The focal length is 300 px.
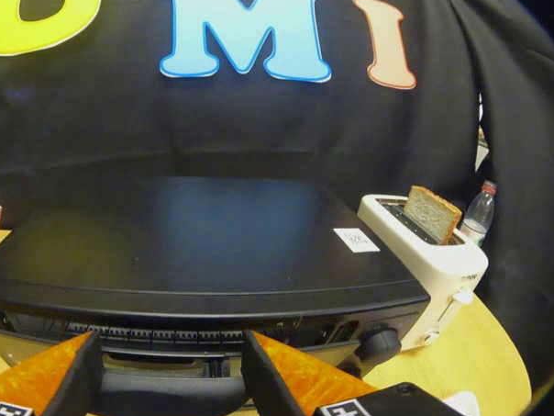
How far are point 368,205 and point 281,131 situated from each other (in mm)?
261

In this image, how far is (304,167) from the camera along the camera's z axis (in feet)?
2.090

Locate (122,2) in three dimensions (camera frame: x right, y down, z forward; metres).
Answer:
(-0.232, -0.450, 0.361)

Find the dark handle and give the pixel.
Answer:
[168,393]

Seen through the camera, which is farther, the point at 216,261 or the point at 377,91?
the point at 377,91

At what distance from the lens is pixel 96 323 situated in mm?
124

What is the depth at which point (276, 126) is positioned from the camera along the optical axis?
0.577 m

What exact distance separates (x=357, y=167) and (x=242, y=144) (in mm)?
292

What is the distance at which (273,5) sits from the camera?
0.470 metres

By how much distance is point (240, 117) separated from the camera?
0.543 m

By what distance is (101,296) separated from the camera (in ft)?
0.443

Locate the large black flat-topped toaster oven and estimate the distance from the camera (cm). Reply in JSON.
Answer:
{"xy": [186, 250], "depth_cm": 19.7}

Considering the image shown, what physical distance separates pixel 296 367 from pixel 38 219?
248 millimetres

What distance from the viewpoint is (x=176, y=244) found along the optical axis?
0.662 ft

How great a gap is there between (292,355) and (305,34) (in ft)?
2.078

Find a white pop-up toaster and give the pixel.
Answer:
(438, 273)

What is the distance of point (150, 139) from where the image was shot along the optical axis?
0.488 meters

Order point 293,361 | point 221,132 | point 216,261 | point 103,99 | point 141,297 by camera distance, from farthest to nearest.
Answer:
point 221,132 → point 103,99 → point 216,261 → point 141,297 → point 293,361

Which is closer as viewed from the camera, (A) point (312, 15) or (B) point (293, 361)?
(B) point (293, 361)

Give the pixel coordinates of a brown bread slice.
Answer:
(432, 213)

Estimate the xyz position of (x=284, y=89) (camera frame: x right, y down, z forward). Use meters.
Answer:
(0.032, -0.268, 0.554)
